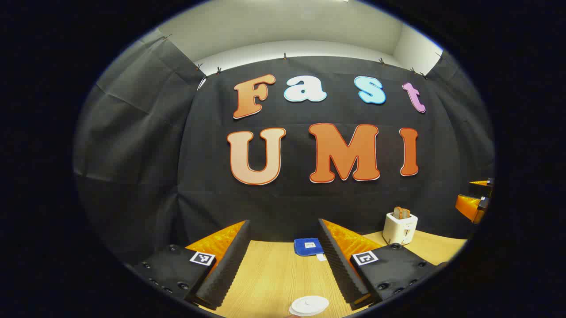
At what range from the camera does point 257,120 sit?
757mm

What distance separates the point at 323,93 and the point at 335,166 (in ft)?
1.558

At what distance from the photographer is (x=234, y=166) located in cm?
74.8

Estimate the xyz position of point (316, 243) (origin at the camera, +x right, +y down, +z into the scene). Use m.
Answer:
(0.173, 0.481, 0.606)

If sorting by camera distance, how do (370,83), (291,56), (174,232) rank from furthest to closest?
(291,56)
(370,83)
(174,232)

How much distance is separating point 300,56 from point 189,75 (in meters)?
0.853

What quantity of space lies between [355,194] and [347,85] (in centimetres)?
72.5

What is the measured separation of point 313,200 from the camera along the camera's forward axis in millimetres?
676

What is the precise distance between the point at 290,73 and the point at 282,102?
0.920ft

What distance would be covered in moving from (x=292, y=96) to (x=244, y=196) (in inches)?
27.13

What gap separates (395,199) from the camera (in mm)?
587

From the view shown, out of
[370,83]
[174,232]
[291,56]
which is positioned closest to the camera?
[174,232]

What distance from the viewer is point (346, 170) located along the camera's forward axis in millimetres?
648

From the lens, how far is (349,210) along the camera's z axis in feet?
2.107

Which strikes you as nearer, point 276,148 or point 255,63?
point 276,148

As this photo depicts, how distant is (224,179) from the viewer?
2.443 feet

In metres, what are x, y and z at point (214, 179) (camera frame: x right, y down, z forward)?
(-0.400, 0.113, 0.749)

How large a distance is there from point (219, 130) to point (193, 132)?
0.544ft

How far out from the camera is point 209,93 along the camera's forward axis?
0.805 m

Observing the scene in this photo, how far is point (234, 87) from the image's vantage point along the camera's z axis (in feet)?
2.654

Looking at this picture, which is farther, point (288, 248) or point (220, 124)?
point (220, 124)

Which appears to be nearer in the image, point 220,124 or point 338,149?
point 338,149

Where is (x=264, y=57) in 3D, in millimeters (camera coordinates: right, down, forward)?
(-152, -957, 838)
